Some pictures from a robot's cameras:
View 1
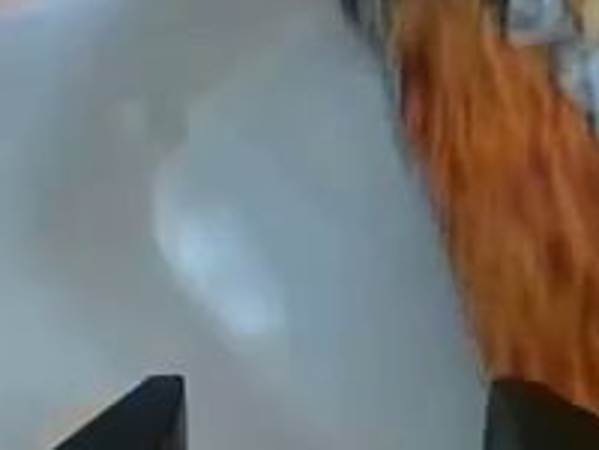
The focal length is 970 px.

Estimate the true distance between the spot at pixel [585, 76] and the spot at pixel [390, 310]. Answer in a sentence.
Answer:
The segment joining the spot at pixel [585, 76] and the spot at pixel [390, 310] has a length of 6.4 cm.
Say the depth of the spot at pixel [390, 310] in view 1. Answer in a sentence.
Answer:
The range from the camera to the spot at pixel [390, 310] in view 1 is 17.3 cm.
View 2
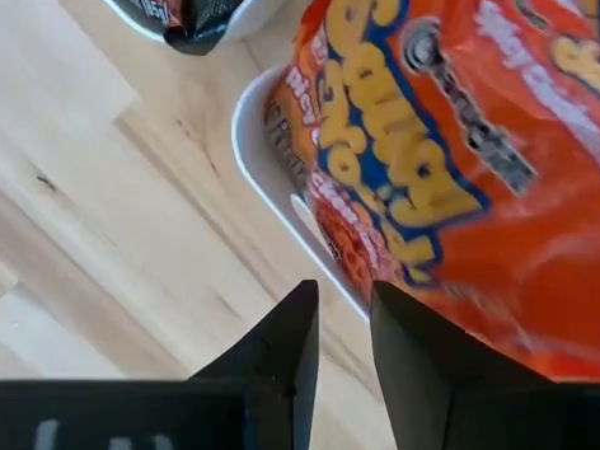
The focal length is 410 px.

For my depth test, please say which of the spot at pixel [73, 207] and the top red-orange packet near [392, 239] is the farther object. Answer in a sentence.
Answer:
Between the spot at pixel [73, 207] and the top red-orange packet near [392, 239], the one lying at greater depth is the spot at pixel [73, 207].
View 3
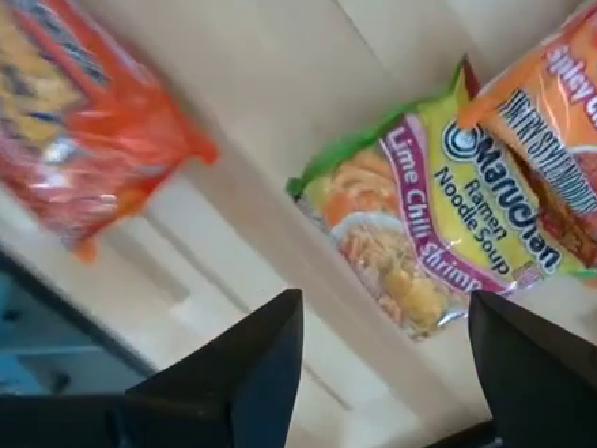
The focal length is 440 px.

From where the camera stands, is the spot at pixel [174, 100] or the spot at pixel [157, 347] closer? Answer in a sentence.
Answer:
Of the spot at pixel [174, 100] and the spot at pixel [157, 347], the camera is closer to the spot at pixel [174, 100].
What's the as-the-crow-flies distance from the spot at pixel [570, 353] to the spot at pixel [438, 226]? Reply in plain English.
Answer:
Straight-line distance, the spot at pixel [570, 353] to the spot at pixel [438, 226]: 15.8 cm.
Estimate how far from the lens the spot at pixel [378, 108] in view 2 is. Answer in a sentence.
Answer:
The distance from the camera to the spot at pixel [378, 108] in view 2 is 9.9 cm.
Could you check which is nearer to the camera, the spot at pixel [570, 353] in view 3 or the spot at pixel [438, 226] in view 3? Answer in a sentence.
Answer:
Comparing the spot at pixel [570, 353] in view 3 with the spot at pixel [438, 226] in view 3, the nearer to the camera is the spot at pixel [570, 353] in view 3.
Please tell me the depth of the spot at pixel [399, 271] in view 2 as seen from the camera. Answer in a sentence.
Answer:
Judging by eye, the spot at pixel [399, 271] in view 2 is 10.8 cm from the camera.
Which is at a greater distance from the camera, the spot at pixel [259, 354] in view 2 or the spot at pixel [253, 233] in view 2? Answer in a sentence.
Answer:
Comparing the spot at pixel [253, 233] in view 2 and the spot at pixel [259, 354] in view 2, the more distant object is the spot at pixel [253, 233] in view 2.
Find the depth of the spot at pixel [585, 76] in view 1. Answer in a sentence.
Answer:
Measured from the camera, the spot at pixel [585, 76] in view 1 is 12.2 cm away.
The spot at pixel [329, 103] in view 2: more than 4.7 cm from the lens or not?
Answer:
yes
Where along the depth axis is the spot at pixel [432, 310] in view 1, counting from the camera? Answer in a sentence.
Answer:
Relative to the camera, the spot at pixel [432, 310] in view 1 sits at a depth of 17.1 cm.
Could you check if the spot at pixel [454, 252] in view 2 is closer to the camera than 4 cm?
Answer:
no
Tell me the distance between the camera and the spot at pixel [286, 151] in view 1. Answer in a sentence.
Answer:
The spot at pixel [286, 151] in view 1 has a depth from the camera of 17.6 cm.
